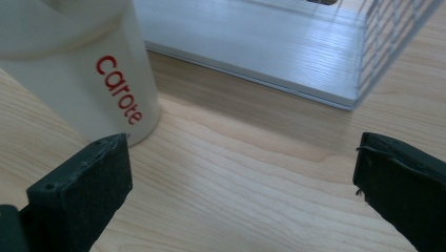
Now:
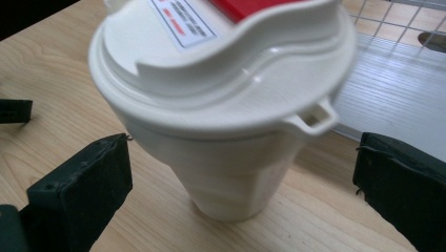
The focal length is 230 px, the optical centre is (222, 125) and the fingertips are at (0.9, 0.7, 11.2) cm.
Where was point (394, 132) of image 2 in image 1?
[264, 65]
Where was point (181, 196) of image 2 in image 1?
[77, 136]
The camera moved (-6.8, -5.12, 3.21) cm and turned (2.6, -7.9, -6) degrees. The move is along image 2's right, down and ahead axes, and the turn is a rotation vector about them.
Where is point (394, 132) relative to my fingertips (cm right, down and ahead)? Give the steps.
Match in image 1: (264, 65)
Lens distortion: small
With the camera's turn undone = (264, 65) rotated by (-2.6, 7.9, 6) degrees = (303, 81)
Shift in x = 303 - 394 = -91 px
Pixels from centre = 303 - 222 = 81 px
Depth = (focal length * move right - pixels from centre * move ahead) / shift = (230 * (-6.8) - 81 * 3.21) / (-91) = (-1564 - 260.01) / (-91) = -1824.01 / (-91) = 20.0 cm
Right of the camera ~ 15.2 cm
Down from the camera ~ 0.6 cm
Offset = (right, down, depth) - fingertips = (15.2, 0.6, 20.0) - (0.9, 0.7, 11.2) = (14.3, -0.1, 8.8) cm
Would the fingertips close on that exact spot? no
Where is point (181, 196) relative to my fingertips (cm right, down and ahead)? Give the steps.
Match in image 1: (77, 136)
Lens distortion: small
With the camera's turn undone = (77, 136) rotated by (-2.6, 7.9, 6) degrees = (117, 133)
Shift in x = 117 - 181 = -64 px
Pixels from centre = 117 - 222 = -105 px
Depth = (focal length * move right - pixels from centre * move ahead) / shift = (230 * (-6.8) - (-105) * 3.21) / (-64) = (-1564 - (-337.05)) / (-64) = -1226.95 / (-64) = 19.2 cm
Right of the camera = (x - centre x) * depth / focal length = (181 - 222) * 19.2 / 230 = -3.4 cm
Down from the camera = (y - centre y) * depth / focal length = (196 - 125) * 19.2 / 230 = 5.9 cm
Offset = (right, down, depth) - fingertips = (-3.4, 5.9, 19.2) - (0.9, 0.7, 11.2) = (-4.3, 5.2, 8.0) cm
Would the fingertips close on that exact spot? no
